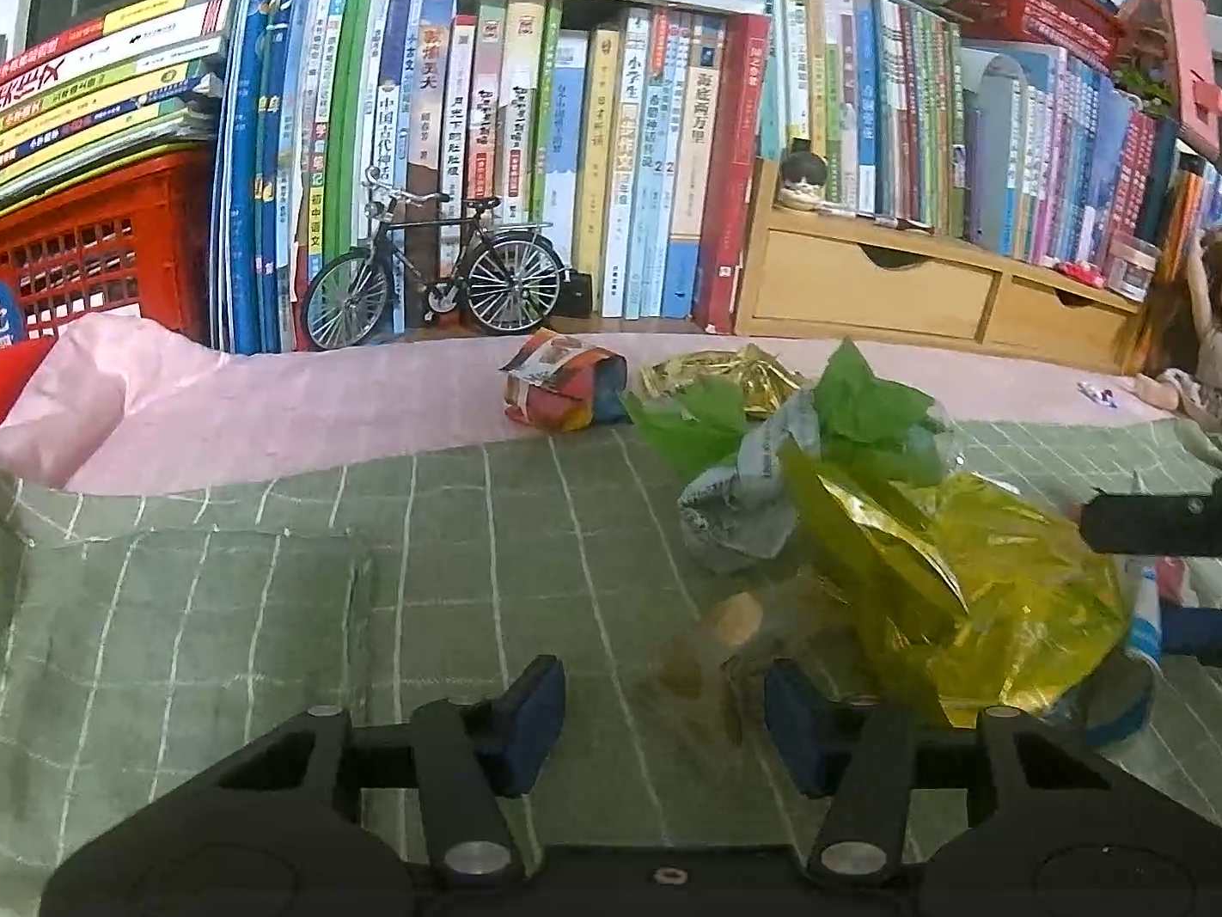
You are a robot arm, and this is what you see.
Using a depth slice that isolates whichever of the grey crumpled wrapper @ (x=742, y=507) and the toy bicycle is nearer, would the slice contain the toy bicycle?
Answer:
No.
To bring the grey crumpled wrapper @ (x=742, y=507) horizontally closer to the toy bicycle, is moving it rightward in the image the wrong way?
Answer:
Yes.
